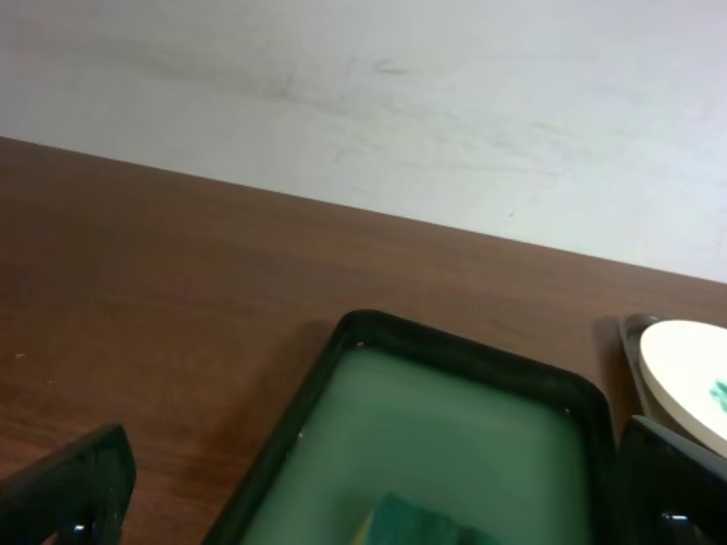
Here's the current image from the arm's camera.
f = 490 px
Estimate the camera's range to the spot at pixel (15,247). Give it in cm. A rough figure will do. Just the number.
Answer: 44
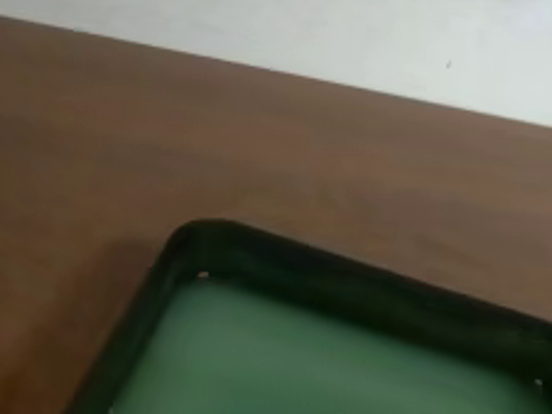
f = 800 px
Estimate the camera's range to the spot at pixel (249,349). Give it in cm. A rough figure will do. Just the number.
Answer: 35
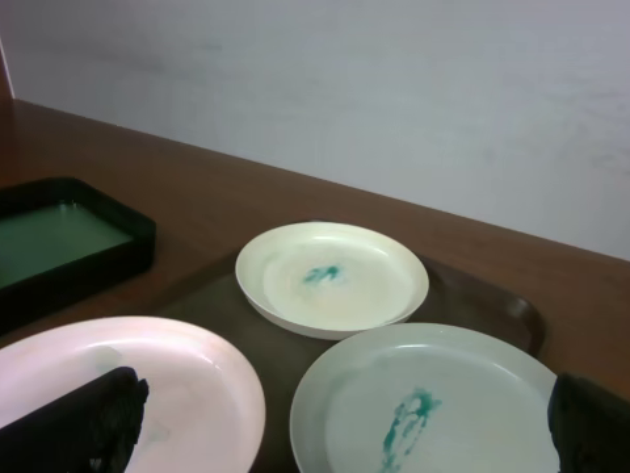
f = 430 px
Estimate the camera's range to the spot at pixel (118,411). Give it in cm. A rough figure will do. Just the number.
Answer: 9
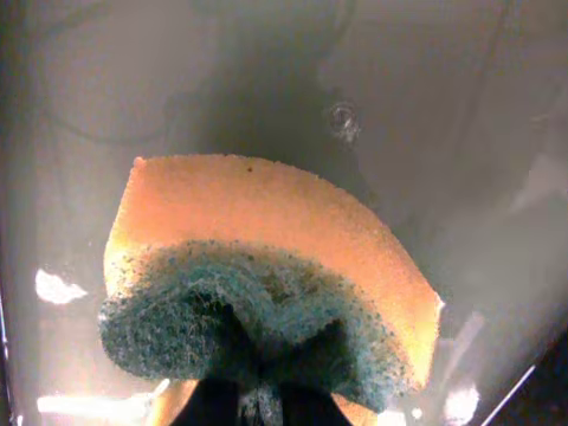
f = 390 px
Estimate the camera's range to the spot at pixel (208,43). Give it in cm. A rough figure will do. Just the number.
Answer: 8
